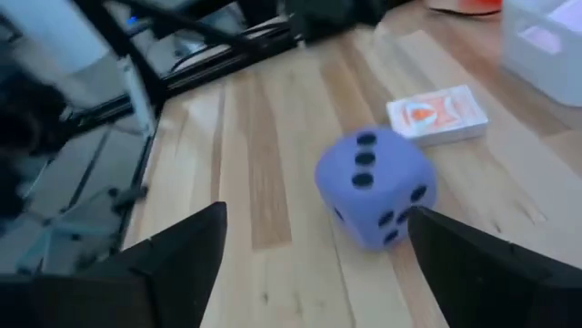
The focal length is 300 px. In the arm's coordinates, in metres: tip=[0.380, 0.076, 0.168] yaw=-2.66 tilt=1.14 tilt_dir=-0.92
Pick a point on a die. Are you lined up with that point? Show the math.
Die: pixel (373, 182)
Going straight down, the gripper lands: below the image
Error right in the image: about 0.021 m
Error up in the image: about 0.085 m
Image right, in the arm's axes = (cos(yaw), sin(yaw)) = (cos(-2.66), sin(-2.66)) = (-0.886, -0.463)
Image up, in the arm's axes = (-sin(yaw), cos(yaw)) = (0.463, -0.886)
Move = error right * image right + error up * image up = 0.021 * (-0.886, -0.463) + 0.085 * (0.463, -0.886) = (0.021, -0.085) m
Goal = tip + move = (0.380, 0.076) + (0.021, -0.085) = (0.401, -0.009) m
Length of the move = sqrt(0.021^2 + (-0.085)^2) = 0.088 m
Lined up (within 0.02 m)? 0.088 >= 0.02, so no
